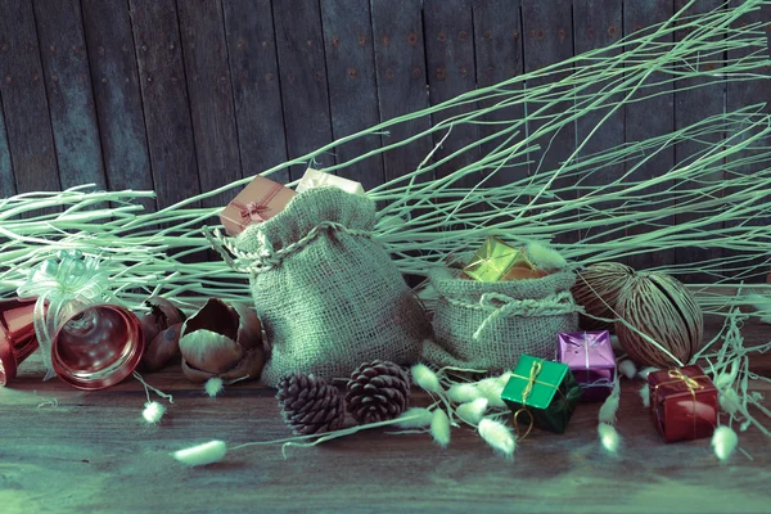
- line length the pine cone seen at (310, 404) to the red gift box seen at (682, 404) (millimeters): 213
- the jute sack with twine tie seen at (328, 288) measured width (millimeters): 93
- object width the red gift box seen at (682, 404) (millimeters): 40
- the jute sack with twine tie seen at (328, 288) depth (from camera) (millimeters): 739
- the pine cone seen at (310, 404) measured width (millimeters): 43
